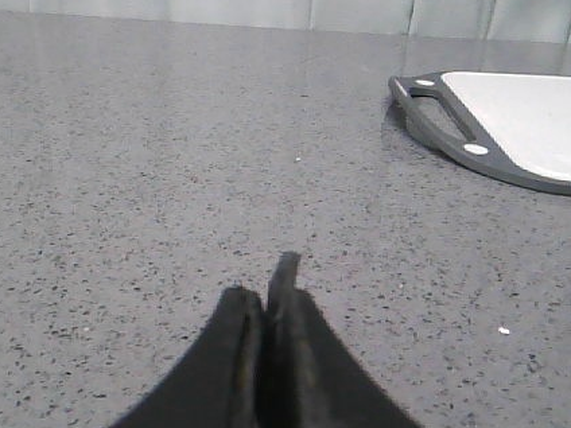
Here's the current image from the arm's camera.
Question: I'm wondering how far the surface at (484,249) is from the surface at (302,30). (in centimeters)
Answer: 49.3 cm

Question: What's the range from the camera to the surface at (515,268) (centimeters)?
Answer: 30.3 cm

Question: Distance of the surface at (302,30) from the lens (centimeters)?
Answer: 74.9 cm

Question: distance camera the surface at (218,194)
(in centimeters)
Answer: 35.2 cm

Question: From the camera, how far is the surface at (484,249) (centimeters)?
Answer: 31.8 cm

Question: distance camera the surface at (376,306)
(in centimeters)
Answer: 27.0 cm

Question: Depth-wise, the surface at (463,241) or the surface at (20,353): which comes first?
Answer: the surface at (20,353)

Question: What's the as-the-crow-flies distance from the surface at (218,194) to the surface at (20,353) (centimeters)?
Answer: 14.7 cm

